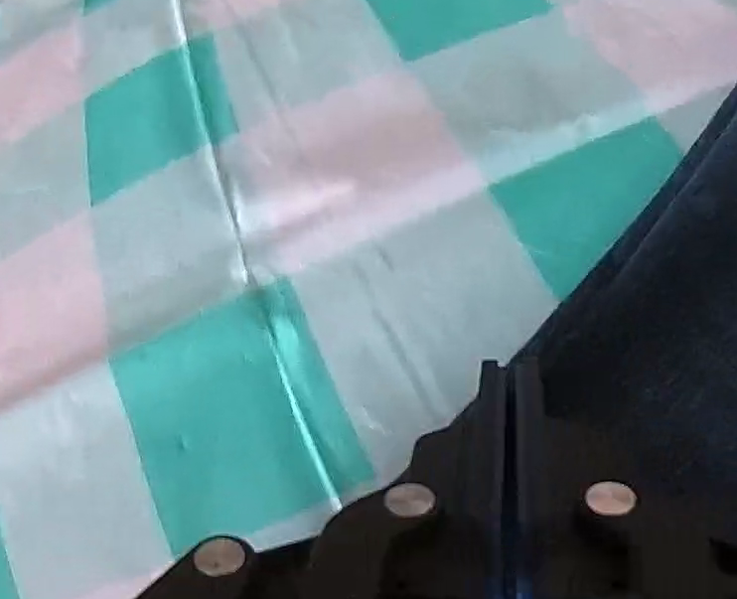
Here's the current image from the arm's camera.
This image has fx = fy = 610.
How far off is the point at <184, 236> from whoever took this picture (centimeters)? No need to be exact.
17 centimeters
Checking: how far is the point at <214, 335> from my camera right now (centimeters)? No need to be exact.
16 centimeters
Length of the straight line joining the point at <504, 507> and the point at <365, 68> (centimeters)? No need to be exact.
15 centimeters
From where this photo was taken, how far away is the point at <504, 507> (centimeters)? No need to be exact.
8 centimeters
Let me know how far beyond the point at <509, 452> the point at <365, 68> sits along the viewing direction. In centimeters, please. No need to be exact.
10 centimeters
Between the point at <490, 431> and the point at <230, 52>, which is nearer the lens?
the point at <490, 431>
